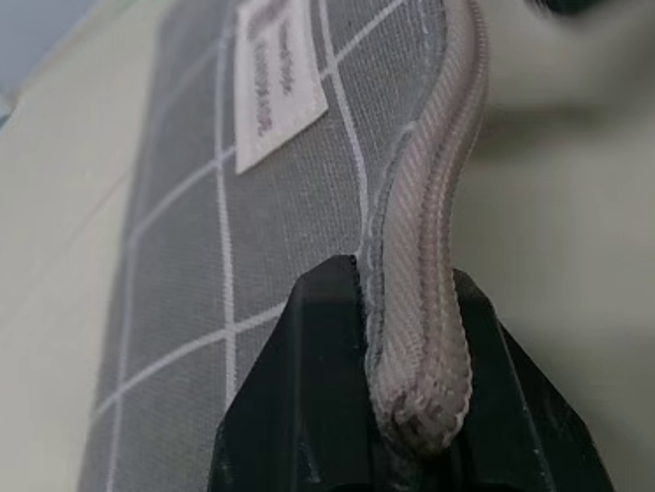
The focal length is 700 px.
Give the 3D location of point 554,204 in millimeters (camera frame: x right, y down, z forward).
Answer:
(42, -8, 130)

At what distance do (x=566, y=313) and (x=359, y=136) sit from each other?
46 mm

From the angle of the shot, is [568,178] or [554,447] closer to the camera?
[554,447]

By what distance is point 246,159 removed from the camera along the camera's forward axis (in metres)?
0.147

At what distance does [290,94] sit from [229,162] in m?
0.021

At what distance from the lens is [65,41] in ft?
1.989

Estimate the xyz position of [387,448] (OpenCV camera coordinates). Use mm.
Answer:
(5, 18, 63)

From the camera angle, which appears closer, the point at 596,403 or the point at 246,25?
the point at 596,403

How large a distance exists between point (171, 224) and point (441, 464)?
4.55 inches

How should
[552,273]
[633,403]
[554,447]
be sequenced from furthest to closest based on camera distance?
[552,273] > [633,403] > [554,447]

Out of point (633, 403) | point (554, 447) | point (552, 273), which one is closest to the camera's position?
point (554, 447)

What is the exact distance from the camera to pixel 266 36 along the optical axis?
6.51 inches

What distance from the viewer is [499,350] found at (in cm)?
7.0

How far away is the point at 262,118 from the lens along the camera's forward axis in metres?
0.149

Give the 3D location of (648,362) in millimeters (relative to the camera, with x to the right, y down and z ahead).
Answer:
(46, 17, 102)

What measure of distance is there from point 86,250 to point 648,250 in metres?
0.210

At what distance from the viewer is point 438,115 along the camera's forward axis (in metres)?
0.093

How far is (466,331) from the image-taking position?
7.1cm

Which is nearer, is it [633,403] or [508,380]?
[508,380]

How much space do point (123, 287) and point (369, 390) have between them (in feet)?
0.424

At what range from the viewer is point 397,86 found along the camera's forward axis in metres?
0.117

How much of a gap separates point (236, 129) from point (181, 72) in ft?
0.194

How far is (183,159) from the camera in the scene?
175mm
